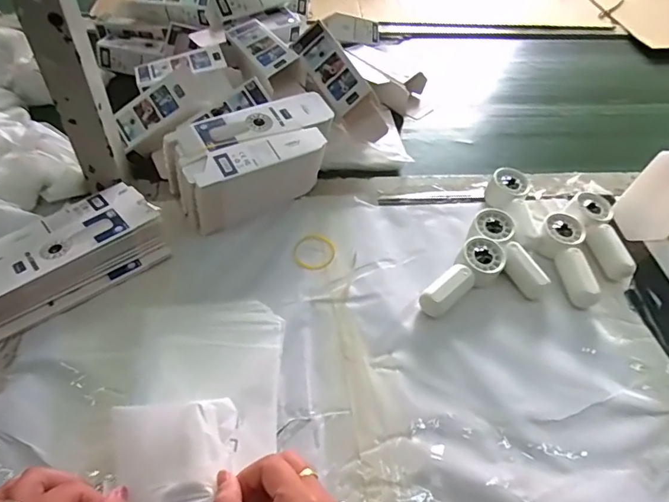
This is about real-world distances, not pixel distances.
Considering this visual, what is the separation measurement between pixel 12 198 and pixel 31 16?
9.18 inches

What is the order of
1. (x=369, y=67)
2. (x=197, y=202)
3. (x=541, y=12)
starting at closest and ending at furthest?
(x=197, y=202)
(x=369, y=67)
(x=541, y=12)

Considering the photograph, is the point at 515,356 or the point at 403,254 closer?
the point at 515,356

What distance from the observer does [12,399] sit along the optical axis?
40.8 centimetres

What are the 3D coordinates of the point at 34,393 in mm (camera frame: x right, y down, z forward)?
(-269, 127, 414)

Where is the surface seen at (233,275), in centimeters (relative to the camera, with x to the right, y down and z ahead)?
(-11.0, 2.7, 51.0)

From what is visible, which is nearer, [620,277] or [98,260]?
[98,260]

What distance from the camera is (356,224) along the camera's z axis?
57.1cm

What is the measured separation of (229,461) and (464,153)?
0.54 meters

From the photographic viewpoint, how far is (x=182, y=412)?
38.5 cm

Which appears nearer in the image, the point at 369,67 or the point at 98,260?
the point at 98,260

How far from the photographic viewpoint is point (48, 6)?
39.3 cm

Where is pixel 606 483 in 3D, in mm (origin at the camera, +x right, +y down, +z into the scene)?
(229, 197, 412)

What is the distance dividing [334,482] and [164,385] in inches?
6.70

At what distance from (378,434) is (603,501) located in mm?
189

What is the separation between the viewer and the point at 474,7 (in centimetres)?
103.8

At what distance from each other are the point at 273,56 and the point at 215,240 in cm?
26.6

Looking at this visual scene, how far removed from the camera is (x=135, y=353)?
1.467 ft

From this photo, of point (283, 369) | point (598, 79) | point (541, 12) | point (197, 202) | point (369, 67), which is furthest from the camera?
point (541, 12)

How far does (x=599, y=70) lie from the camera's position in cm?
93.8

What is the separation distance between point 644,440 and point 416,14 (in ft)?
2.83

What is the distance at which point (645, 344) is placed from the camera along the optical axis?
1.674 feet

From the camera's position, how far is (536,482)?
40.9cm
